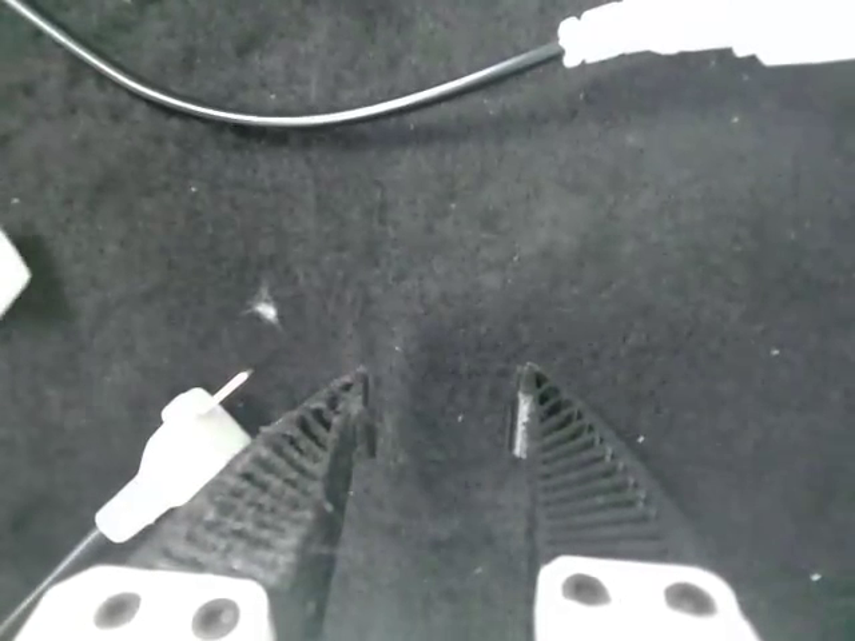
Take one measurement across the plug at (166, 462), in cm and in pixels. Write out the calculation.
Actual size ~ 4.0 cm
Opposite edges: (97, 529), (223, 409)
Apparent size = sqrt((223 - 97)**2 + (529 - 409)**2) = 174 px
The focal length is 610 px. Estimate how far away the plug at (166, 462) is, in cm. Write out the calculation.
Depth = focal length * actual size / apparent size = 610 * 4.0 / 174 = 14.0 cm
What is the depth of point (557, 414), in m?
0.11
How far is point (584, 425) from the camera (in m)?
0.11
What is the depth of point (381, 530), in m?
0.14
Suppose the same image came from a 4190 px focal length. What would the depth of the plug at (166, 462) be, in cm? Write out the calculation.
Depth = focal length * actual size / apparent size = 4190 * 4.0 / 174 = 96.3 cm
